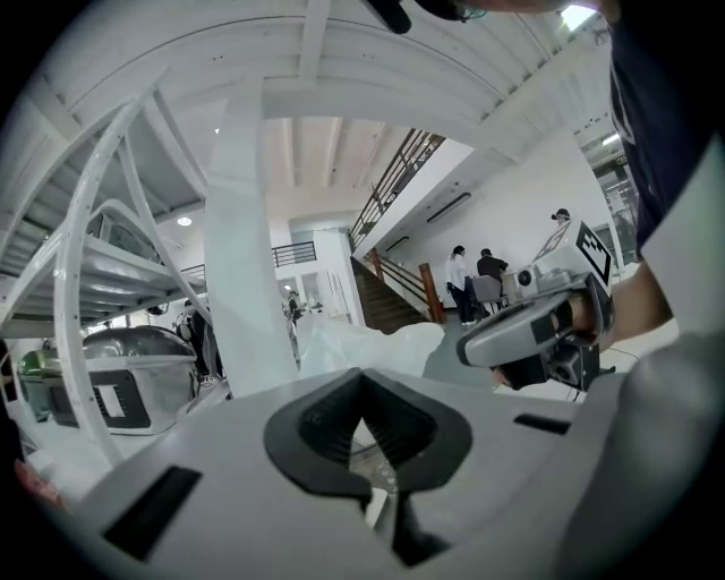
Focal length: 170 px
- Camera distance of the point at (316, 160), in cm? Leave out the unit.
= 434
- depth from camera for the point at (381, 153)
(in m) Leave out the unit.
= 4.25
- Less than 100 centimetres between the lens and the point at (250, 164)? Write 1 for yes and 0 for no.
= 1
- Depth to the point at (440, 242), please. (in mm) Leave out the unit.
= 3851
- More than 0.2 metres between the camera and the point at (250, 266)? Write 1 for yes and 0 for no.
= 1
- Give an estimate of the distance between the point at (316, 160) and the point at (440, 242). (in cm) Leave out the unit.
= 426
